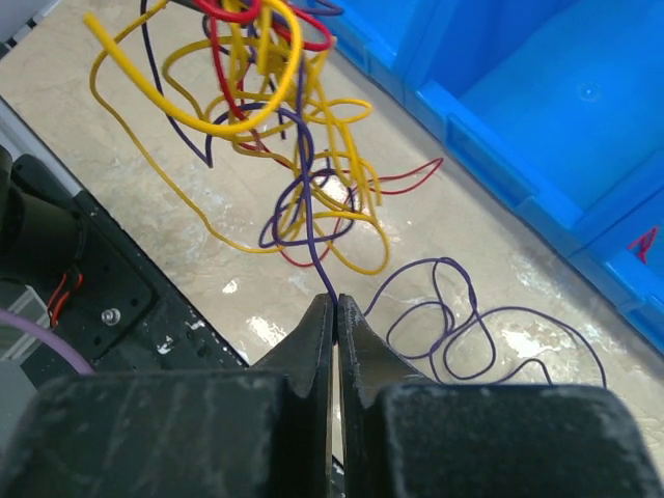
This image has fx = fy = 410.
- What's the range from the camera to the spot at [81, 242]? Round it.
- around 33 cm
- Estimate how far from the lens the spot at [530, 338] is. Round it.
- around 27 cm
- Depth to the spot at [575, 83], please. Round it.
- around 30 cm
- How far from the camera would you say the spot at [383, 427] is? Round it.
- around 3 cm
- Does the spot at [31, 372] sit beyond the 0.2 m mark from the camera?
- yes
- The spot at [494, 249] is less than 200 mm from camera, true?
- no
